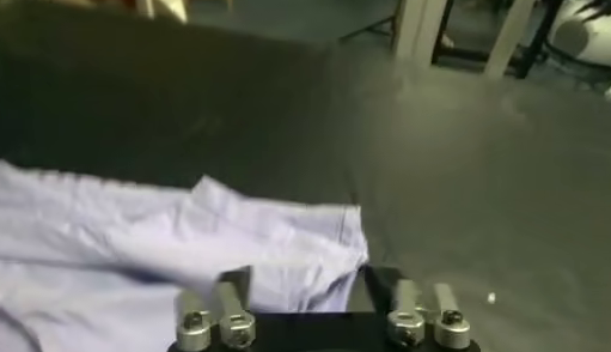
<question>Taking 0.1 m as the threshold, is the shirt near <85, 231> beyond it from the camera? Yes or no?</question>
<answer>Yes.</answer>
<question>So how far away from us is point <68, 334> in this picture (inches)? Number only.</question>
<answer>10.0</answer>
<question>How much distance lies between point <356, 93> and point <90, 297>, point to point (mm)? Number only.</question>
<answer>370</answer>
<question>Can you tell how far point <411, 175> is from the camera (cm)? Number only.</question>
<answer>40.1</answer>
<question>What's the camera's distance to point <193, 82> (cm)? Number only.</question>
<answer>50.2</answer>
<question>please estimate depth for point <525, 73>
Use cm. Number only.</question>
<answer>216.0</answer>
